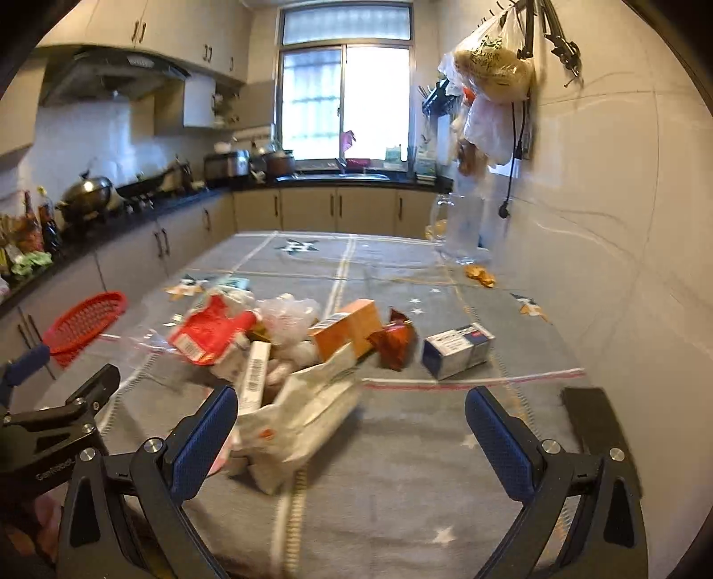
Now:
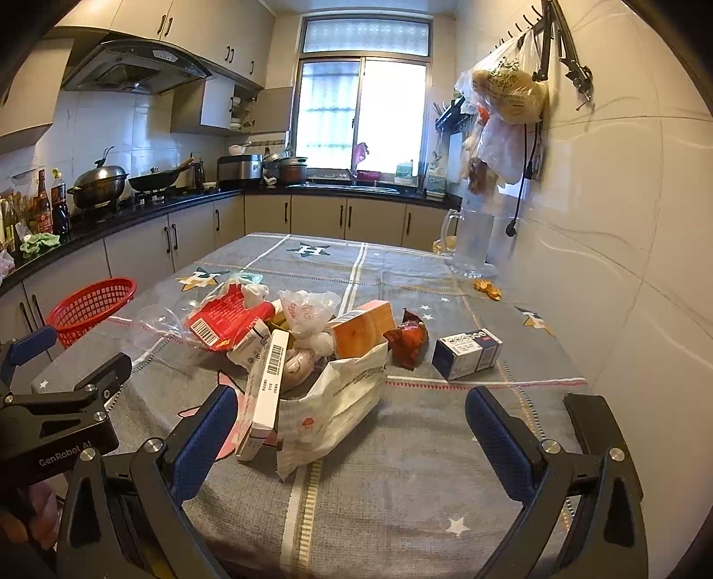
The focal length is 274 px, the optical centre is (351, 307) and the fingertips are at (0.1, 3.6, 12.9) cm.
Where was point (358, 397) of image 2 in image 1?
[329, 404]
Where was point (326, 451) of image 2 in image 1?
[298, 462]
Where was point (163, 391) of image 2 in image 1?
[153, 409]
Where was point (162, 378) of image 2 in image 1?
[152, 395]
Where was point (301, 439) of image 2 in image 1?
[267, 452]
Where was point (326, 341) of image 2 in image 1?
[306, 350]
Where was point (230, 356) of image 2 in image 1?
[213, 370]
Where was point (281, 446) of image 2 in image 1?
[254, 461]
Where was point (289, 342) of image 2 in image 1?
[271, 353]
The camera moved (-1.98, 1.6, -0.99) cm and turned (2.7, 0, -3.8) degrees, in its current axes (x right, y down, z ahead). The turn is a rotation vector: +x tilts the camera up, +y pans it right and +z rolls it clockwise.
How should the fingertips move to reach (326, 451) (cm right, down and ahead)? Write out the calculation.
In image 1: (298, 462)
Lens distortion: too large to triangulate
Depth ≈ 16.6 cm
Right of the camera ≈ -1.7 cm
Down from the camera ≈ 9.7 cm
Offset = (right, down, depth) - fingertips = (-1.7, 9.7, 16.6) - (0.1, 3.6, 12.9) = (-1.8, 6.1, 3.7) cm
Would closing now pinch that exact spot? no
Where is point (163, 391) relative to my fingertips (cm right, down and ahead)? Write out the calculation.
In image 1: (153, 409)
Lens distortion: too large to triangulate
Depth ≈ 21.0 cm
Right of the camera ≈ -18.2 cm
Down from the camera ≈ 8.1 cm
Offset = (right, down, depth) - fingertips = (-18.2, 8.1, 21.0) - (0.1, 3.6, 12.9) = (-18.3, 4.5, 8.1) cm
Would closing now pinch that exact spot? no
